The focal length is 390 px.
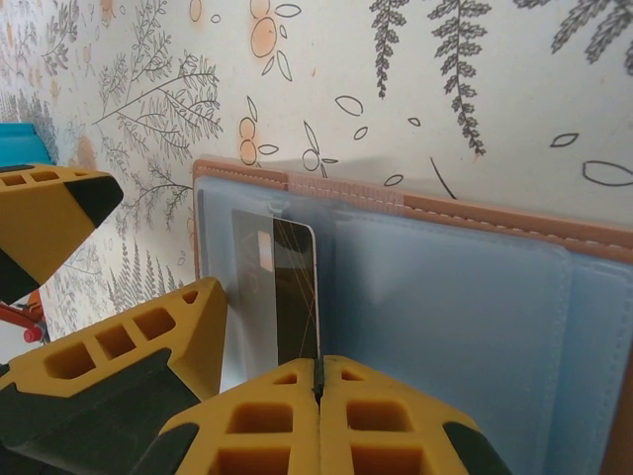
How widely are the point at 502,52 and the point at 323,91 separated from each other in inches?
1.88

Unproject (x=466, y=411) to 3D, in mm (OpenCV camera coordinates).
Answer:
(35, 41, 90)

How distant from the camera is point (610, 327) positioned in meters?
0.068

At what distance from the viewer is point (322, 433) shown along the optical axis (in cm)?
6.0

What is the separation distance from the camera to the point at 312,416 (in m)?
0.065

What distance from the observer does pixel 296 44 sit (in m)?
0.111

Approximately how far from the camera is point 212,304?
5.17 inches

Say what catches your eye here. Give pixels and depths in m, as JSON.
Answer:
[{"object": "dark credit card", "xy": [295, 297], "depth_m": 0.112}]

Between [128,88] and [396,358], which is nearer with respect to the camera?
[396,358]

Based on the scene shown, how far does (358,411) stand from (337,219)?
52 mm

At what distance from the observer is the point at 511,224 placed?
78 mm

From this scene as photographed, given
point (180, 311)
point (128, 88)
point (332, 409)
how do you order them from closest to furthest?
point (332, 409), point (180, 311), point (128, 88)

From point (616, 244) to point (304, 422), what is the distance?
0.061 metres

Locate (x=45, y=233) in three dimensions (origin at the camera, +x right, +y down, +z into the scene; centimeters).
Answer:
(-12.9, -0.2, 18.2)

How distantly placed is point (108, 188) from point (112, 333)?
0.106m

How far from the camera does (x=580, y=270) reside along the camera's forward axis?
0.230 feet

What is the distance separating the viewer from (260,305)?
5.08 inches

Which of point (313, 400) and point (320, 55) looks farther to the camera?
point (320, 55)
